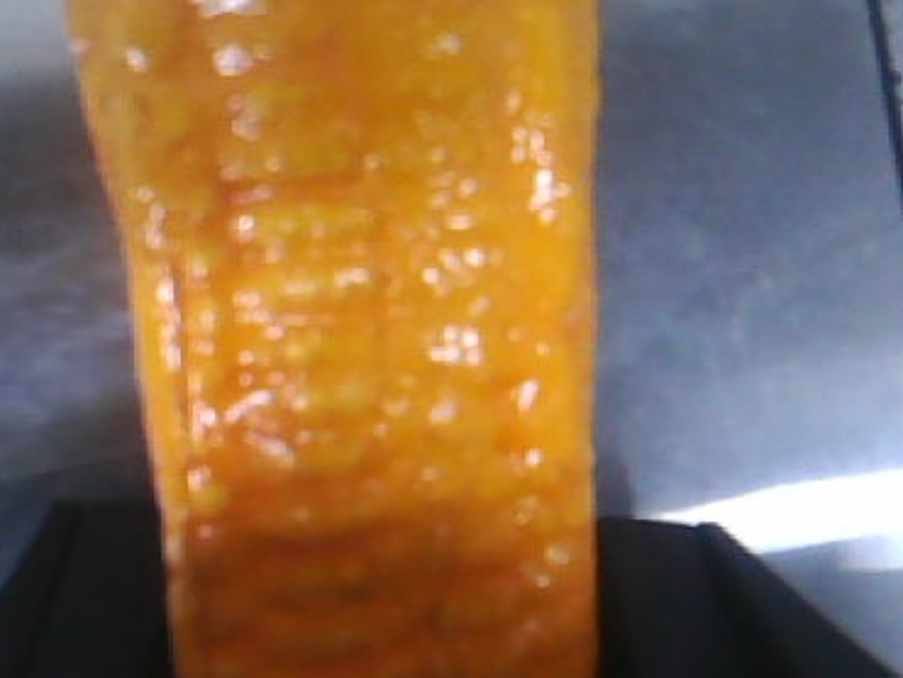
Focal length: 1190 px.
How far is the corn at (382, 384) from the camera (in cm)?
9.5
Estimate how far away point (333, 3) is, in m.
0.09
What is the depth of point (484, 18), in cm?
8.9
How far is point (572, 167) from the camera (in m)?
0.09
